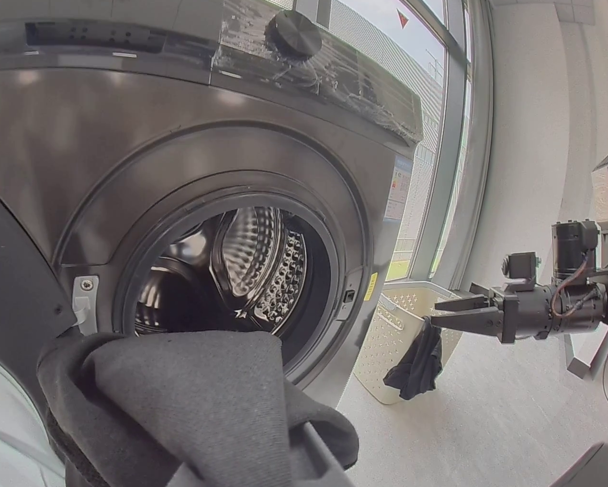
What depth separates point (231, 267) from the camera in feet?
1.98

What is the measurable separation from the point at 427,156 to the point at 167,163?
197.7 centimetres

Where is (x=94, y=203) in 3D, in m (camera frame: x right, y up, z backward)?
(-0.175, 0.037, -0.164)

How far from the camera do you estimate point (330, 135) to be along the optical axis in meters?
0.30

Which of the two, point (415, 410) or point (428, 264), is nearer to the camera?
point (415, 410)

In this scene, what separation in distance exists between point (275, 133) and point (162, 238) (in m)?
0.16

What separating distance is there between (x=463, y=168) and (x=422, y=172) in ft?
1.44

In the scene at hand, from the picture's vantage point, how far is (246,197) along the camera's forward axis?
254mm

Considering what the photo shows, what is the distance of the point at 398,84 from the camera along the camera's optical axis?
1.189 feet

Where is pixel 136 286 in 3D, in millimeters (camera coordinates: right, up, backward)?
(-162, -42, -206)

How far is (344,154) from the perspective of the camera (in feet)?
1.05

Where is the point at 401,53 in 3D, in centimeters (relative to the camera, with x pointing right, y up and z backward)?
(65.5, 117.1, -132.8)

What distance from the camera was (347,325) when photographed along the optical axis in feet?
1.50

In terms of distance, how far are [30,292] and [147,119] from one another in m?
0.16

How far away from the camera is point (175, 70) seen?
0.17 m

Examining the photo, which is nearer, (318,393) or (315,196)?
(315,196)

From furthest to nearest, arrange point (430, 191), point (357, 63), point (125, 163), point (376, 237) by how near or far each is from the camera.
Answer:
point (430, 191) → point (376, 237) → point (357, 63) → point (125, 163)

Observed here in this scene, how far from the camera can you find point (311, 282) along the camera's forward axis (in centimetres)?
42.9

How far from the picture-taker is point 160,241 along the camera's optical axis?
0.21 metres

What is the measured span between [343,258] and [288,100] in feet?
0.78

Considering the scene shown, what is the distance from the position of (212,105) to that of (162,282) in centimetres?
43.7

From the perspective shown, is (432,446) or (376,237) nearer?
(376,237)

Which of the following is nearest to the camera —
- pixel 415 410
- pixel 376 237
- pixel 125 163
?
pixel 125 163
